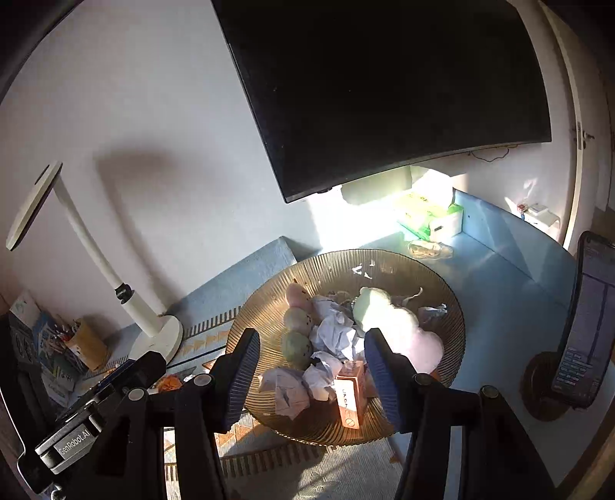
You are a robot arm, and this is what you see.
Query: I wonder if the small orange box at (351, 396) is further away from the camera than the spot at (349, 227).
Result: no
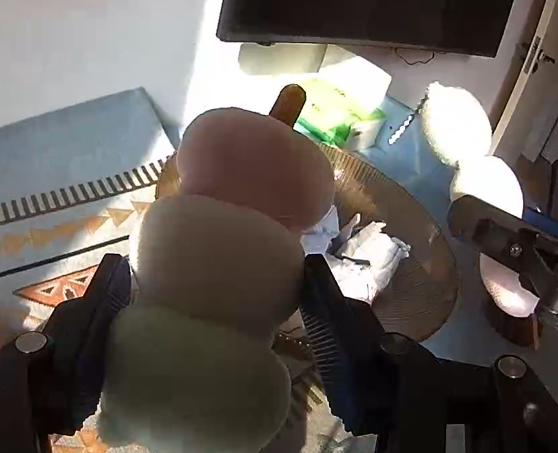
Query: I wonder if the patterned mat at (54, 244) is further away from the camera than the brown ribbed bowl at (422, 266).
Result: no
